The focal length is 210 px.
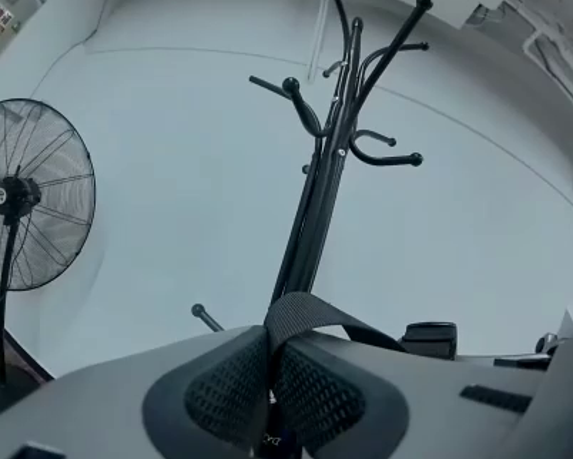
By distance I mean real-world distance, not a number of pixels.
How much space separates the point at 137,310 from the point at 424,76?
214.1cm

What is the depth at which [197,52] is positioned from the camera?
1042 mm

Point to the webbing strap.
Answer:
[311, 317]

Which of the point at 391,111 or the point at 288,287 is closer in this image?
the point at 288,287

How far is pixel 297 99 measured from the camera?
0.841 feet

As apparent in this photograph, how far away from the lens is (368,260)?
923mm

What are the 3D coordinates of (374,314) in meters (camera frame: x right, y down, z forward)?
(0.388, 0.373, 0.891)

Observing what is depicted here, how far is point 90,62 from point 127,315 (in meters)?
1.857

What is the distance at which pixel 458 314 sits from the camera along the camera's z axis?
923 millimetres

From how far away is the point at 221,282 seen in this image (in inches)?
33.31

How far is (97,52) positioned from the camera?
1000 mm

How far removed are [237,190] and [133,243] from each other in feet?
1.786

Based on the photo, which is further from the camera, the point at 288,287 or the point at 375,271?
the point at 375,271

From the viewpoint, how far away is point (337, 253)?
912 mm

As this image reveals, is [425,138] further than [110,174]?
Yes

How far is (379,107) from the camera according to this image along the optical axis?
106.4cm

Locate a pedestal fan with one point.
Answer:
(16, 194)

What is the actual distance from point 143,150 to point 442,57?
2169 mm

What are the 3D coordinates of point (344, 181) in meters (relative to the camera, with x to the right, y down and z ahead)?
(0.268, -0.219, 0.969)
